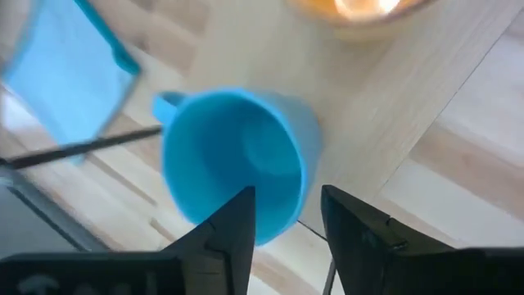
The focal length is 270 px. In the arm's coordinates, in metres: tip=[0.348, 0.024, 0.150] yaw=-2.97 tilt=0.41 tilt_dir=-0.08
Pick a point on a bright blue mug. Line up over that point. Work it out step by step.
Bright blue mug: at (254, 138)
Going straight down, the gripper lands at: (332, 140)
Gap right in the picture ≈ -0.051 m
Gap up in the picture ≈ 0.004 m
Picture right, in the arm's axes = (cos(yaw), sin(yaw)) = (cos(-2.97), sin(-2.97)) = (-0.985, -0.171)
Picture up, in the arm's axes = (-sin(yaw), cos(yaw)) = (0.171, -0.985)
Move = gap right × picture right + gap up × picture up = -0.051 × (-0.985, -0.171) + 0.004 × (0.171, -0.985) = (0.051, 0.005) m
Target = tip + move = (0.348, 0.024) + (0.051, 0.005) = (0.399, 0.029) m
Distance to move = √(0.051² + 0.005²) = 0.051 m
Already lined up (within 0.02 m)? 0.051 ≥ 0.02, so no
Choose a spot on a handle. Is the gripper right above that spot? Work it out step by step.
Handle: at (168, 99)
Going straight down, the gripper lands at: (332, 140)
Gap right in the picture ≈ -0.089 m
Gap up in the picture ≈ 0.034 m
Picture right, in the arm's axes = (cos(yaw), sin(yaw)) = (cos(-2.97), sin(-2.97)) = (-0.985, -0.171)
Picture up, in the arm's axes = (-sin(yaw), cos(yaw)) = (0.171, -0.985)
Move = gap right × picture right + gap up × picture up = -0.089 × (-0.985, -0.171) + 0.034 × (0.171, -0.985) = (0.093, -0.018) m
Target = tip + move = (0.348, 0.024) + (0.093, -0.018) = (0.441, 0.006) m
Distance to move = √(0.093² + (-0.018)²) = 0.095 m
Lined up (within 0.02 m)? 0.095 ≥ 0.02, so no
